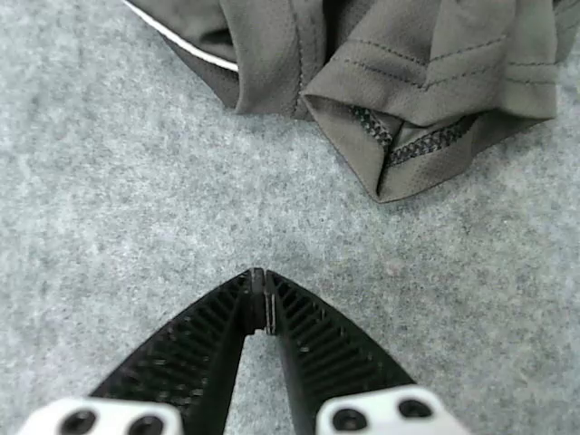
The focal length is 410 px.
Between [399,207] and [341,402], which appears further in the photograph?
[399,207]

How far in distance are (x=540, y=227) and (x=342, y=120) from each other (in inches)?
2.86

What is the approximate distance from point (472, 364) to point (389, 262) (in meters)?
0.040

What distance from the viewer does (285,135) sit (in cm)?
13.9

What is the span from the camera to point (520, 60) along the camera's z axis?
11.6cm

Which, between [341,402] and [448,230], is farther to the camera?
[448,230]

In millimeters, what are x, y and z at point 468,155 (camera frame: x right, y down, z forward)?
(57, -17, 125)

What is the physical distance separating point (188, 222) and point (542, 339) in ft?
0.387

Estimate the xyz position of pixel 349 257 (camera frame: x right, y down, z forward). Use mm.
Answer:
(23, 14, 134)

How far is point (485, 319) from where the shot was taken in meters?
0.129

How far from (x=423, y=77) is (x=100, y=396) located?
0.109 m

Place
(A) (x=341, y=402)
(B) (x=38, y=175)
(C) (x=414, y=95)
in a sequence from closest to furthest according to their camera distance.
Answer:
(A) (x=341, y=402)
(C) (x=414, y=95)
(B) (x=38, y=175)

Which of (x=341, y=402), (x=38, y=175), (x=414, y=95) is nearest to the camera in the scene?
(x=341, y=402)

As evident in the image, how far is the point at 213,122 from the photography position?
140 millimetres

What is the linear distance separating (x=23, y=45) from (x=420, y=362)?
0.172m

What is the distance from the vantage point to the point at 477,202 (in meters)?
0.134

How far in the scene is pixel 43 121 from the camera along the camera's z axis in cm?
14.2

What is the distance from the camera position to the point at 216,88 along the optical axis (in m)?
0.135

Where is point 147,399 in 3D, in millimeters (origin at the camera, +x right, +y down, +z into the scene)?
(-25, 35, 78)

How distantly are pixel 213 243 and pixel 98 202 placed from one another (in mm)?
41

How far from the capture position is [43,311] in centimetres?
13.7

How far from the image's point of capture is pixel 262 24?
0.116 metres

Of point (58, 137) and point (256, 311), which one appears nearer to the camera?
point (256, 311)
